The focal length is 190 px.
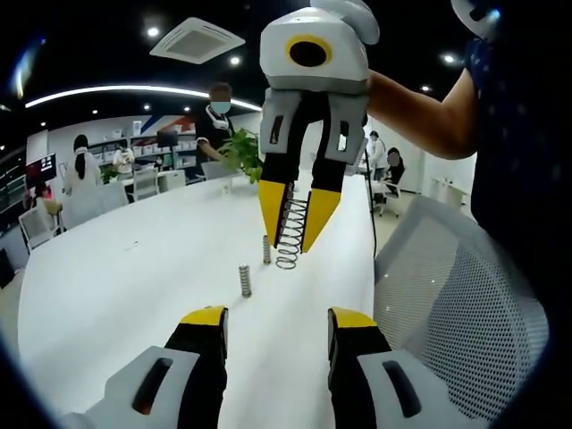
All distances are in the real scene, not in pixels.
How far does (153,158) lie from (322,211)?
506.1 cm

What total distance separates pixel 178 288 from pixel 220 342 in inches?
10.45

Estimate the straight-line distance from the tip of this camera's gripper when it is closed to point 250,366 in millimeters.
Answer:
120

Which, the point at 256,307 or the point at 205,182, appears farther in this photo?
the point at 205,182

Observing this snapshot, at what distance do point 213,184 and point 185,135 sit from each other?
389.9 centimetres

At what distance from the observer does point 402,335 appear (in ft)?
0.588

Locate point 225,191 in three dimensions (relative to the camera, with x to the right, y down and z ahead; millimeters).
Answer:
(-285, -146, 886)

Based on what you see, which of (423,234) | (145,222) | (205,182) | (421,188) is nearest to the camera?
(423,234)

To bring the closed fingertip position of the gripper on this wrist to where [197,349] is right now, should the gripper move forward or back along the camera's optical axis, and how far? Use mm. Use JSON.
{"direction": "back", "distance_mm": 55}

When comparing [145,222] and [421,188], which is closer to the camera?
[145,222]

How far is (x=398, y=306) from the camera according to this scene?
234 millimetres

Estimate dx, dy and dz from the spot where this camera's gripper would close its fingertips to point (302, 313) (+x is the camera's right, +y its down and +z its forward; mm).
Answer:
(23, 72, 130)

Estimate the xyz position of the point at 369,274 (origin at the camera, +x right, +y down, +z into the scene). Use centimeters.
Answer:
(16.3, 10.1, 32.4)

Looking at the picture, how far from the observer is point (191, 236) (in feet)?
1.548

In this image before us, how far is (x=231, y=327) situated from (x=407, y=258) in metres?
0.308

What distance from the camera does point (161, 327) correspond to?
0.193 metres

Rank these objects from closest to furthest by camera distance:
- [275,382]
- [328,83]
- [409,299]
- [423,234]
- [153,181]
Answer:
[328,83] < [275,382] < [409,299] < [423,234] < [153,181]

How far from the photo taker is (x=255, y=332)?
0.690 feet

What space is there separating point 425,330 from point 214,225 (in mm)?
561

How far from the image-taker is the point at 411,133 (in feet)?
0.724

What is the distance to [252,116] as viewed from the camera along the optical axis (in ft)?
15.969

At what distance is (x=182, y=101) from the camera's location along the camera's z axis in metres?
3.781

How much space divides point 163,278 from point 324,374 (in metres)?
0.316

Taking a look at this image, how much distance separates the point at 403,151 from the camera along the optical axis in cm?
399.0

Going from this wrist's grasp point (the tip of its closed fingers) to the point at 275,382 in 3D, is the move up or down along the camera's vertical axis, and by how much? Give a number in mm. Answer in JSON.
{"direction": "down", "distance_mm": 110}

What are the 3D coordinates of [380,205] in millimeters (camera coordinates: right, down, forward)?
(1928, -328, 3435)

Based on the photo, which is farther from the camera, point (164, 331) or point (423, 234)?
point (423, 234)
